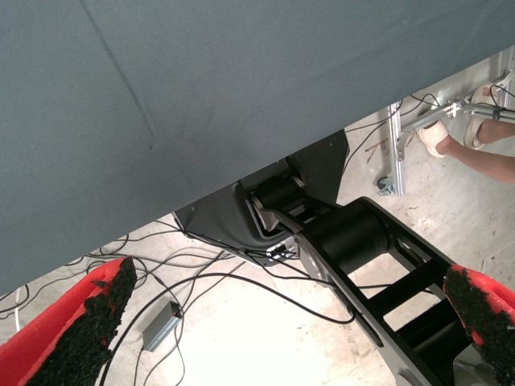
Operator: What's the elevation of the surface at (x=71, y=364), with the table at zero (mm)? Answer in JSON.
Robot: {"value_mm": 230}
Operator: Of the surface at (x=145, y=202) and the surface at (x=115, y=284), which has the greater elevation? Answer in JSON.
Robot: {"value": "surface at (x=115, y=284)"}
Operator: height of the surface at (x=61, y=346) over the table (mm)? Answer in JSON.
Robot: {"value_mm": 230}
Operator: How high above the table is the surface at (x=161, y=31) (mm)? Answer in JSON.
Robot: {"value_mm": 0}
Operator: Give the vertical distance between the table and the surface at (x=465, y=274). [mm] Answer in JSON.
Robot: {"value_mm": 243}
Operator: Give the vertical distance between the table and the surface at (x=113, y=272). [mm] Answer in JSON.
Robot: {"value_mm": 208}
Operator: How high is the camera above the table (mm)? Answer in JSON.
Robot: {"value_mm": 285}
